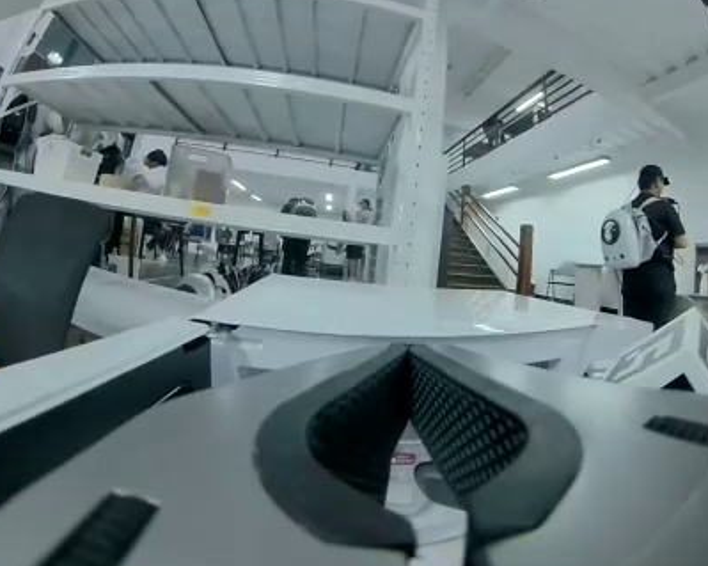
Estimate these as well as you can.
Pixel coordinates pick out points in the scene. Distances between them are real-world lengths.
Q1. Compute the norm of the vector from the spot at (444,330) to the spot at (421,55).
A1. Around 915 millimeters.

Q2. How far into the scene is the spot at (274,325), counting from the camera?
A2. Around 186 millimeters.

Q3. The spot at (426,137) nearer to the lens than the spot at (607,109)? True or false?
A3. True.

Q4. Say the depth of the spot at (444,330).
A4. Around 202 millimeters.

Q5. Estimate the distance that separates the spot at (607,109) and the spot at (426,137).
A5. Around 2756 millimeters.

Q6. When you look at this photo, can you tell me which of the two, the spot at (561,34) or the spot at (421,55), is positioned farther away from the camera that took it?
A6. The spot at (561,34).

